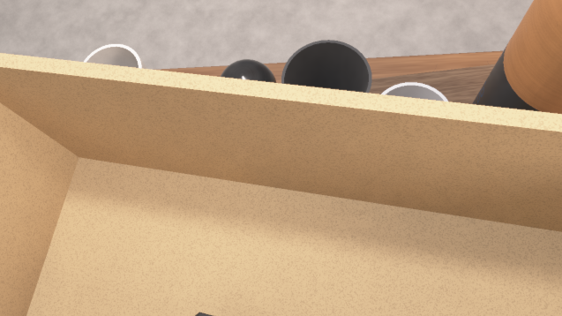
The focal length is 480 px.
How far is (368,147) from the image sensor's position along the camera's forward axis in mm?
366

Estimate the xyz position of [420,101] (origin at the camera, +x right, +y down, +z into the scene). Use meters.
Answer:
(0.086, -0.035, 0.304)

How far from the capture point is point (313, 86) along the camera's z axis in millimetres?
545

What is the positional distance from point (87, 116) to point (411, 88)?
297mm

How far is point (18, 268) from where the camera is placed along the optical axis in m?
0.48

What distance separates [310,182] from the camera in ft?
1.57

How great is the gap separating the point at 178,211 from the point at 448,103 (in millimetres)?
324

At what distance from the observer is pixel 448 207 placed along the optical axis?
1.549 feet

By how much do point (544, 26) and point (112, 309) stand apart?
457 mm

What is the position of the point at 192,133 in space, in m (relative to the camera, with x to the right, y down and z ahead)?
(-0.076, -0.021, 0.409)

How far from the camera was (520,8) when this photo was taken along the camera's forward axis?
136.8cm

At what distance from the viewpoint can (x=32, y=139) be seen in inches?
18.71

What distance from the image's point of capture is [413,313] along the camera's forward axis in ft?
1.52

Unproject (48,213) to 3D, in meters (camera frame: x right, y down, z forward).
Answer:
(-0.256, 0.061, 0.518)

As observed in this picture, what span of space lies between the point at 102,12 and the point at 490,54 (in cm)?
130.9

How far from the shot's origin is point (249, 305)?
1.582 ft

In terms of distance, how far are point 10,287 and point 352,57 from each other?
16.41 inches
